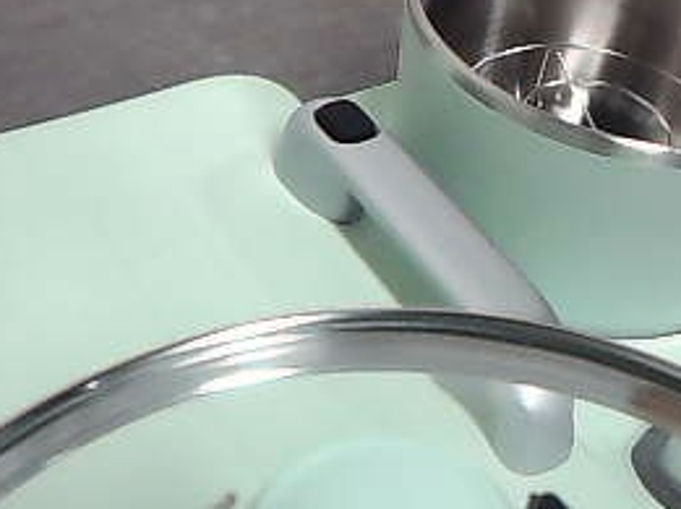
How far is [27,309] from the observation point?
14.22 inches

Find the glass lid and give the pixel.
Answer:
(45,494)

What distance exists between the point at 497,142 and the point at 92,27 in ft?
0.987

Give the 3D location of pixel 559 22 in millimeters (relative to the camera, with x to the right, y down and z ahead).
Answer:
(90, -95, 482)

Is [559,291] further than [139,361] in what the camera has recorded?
Yes

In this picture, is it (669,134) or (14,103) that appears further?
(14,103)

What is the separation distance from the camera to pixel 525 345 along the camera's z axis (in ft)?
0.643

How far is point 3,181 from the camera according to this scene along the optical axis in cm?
40.0

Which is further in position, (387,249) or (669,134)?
(669,134)

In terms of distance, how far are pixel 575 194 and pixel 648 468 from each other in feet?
0.289

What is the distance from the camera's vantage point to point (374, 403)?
35.3cm

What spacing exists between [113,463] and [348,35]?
0.354 m

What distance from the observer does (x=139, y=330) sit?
359 millimetres

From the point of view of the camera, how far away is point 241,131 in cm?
43.2

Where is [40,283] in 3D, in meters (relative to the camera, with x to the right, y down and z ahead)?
(-0.093, 0.009, 0.370)

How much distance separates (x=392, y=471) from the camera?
0.395 feet

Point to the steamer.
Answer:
(624,116)

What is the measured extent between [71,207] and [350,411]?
12.0cm

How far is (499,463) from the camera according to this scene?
334 mm
